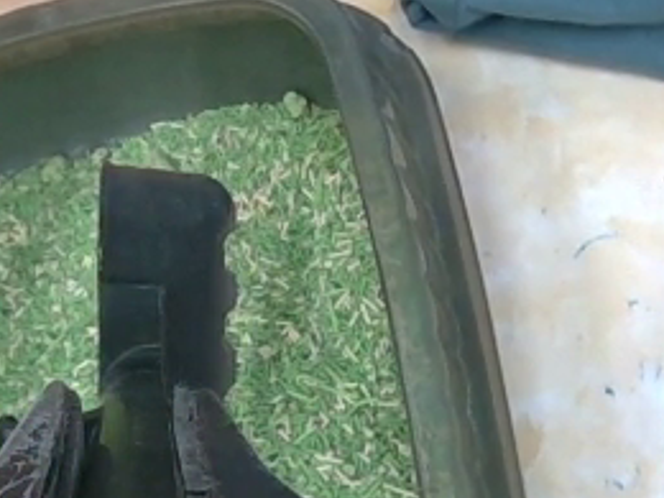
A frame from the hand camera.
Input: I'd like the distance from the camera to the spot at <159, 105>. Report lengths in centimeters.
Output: The camera is 43.7 cm from the spot at <159, 105>.
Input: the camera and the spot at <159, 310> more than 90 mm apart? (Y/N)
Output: Y
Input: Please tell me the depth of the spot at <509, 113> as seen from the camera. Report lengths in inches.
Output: That's 17.1 in.
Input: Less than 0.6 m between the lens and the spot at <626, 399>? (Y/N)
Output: Y
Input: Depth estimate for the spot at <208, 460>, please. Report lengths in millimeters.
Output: Close to 110 mm.
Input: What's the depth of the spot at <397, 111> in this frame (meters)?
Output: Around 0.336 m.
